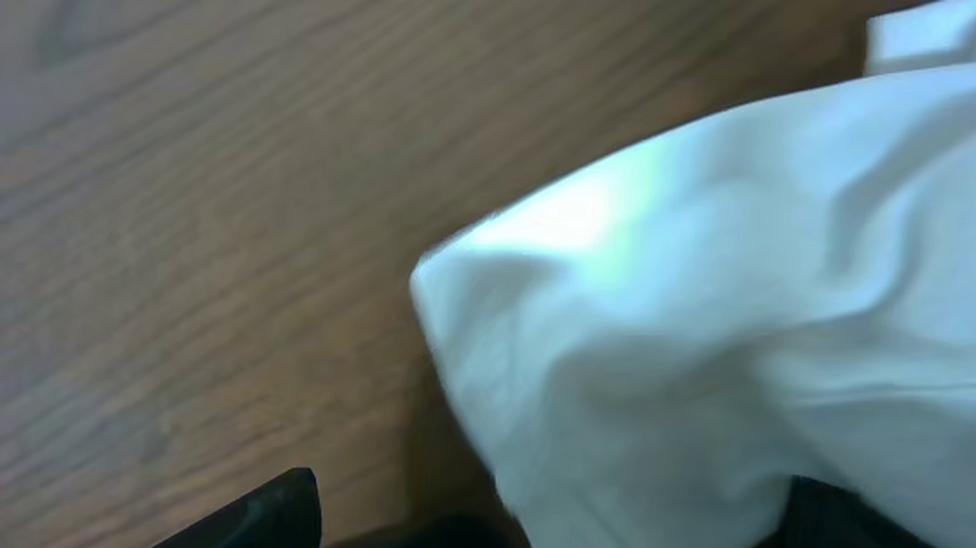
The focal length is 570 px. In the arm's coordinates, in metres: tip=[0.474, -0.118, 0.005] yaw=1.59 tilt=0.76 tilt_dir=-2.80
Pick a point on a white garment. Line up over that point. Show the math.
White garment: pixel (800, 295)
Spot straight below the gripper: (569, 515)
Gap right in the picture ~ 0.044 m
Gap up in the picture ~ 0.037 m
Picture right, in the arm's axes = (cos(yaw), sin(yaw)) = (cos(1.59), sin(1.59)) = (-0.019, 1.000)
Picture up, in the arm's axes = (-sin(yaw), cos(yaw)) = (-1.000, -0.019)
Move = gap right * picture right + gap up * picture up = 0.044 * (-0.019, 1.000) + 0.037 * (-1.000, -0.019) = (-0.038, 0.043) m
Goal = tip + move = (0.474, -0.118) + (-0.038, 0.043) = (0.436, -0.075) m
Length of the move = sqrt((-0.038)**2 + 0.043**2) = 0.057 m
Lined up to begin with (within 0.02 m)? 0.057 >= 0.02, so no
